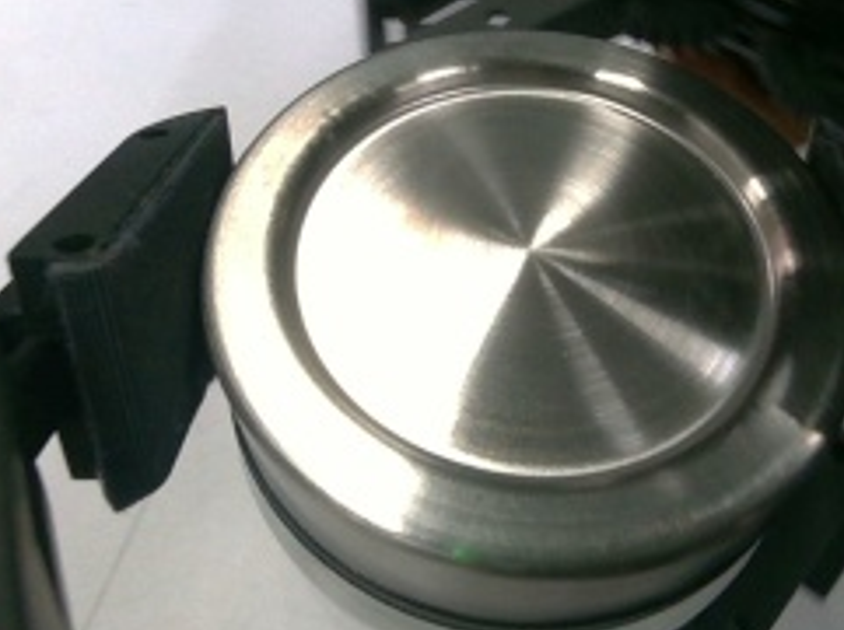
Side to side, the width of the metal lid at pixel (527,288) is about 0.067m.
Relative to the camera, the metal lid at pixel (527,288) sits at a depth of 0.080m.
